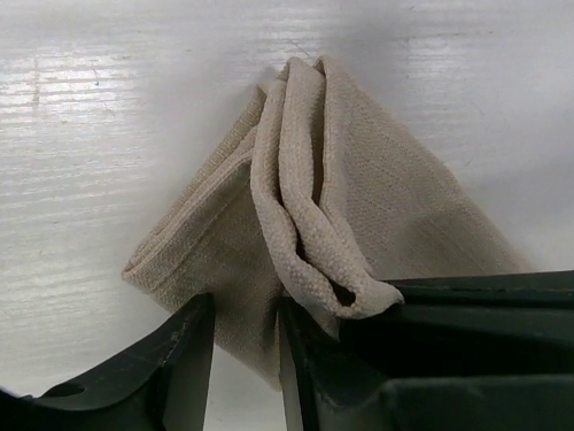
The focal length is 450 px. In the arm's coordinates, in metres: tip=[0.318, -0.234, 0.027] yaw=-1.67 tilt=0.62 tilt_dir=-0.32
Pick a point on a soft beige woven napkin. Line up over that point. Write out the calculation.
Soft beige woven napkin: pixel (332, 231)
Where the gripper would land: (243, 300)
Gap right in the image ~ 0.015 m
Gap up in the image ~ 0.035 m
Image right, in the arm's axes = (cos(yaw), sin(yaw)) = (cos(-1.67), sin(-1.67)) = (-0.099, -0.995)
Image up, in the arm's axes = (-sin(yaw), cos(yaw)) = (0.995, -0.099)
Move = gap right * image right + gap up * image up = 0.015 * (-0.099, -0.995) + 0.035 * (0.995, -0.099) = (0.033, -0.018) m
New position = tip + move = (0.318, -0.234) + (0.033, -0.018) = (0.351, -0.252) m
Length of the move = sqrt(0.033**2 + (-0.018)**2) = 0.038 m
Already lined up (within 0.02 m)? 0.038 >= 0.02, so no
